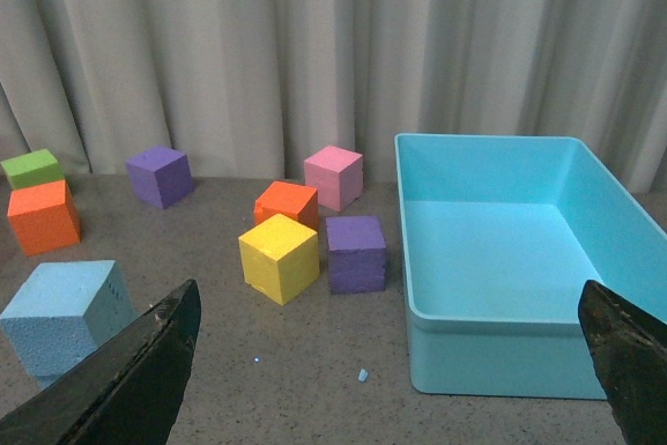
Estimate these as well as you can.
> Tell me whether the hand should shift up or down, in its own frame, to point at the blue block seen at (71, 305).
Down
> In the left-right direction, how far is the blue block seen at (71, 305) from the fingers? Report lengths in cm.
Left by 20 cm
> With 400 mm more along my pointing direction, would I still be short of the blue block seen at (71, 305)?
No
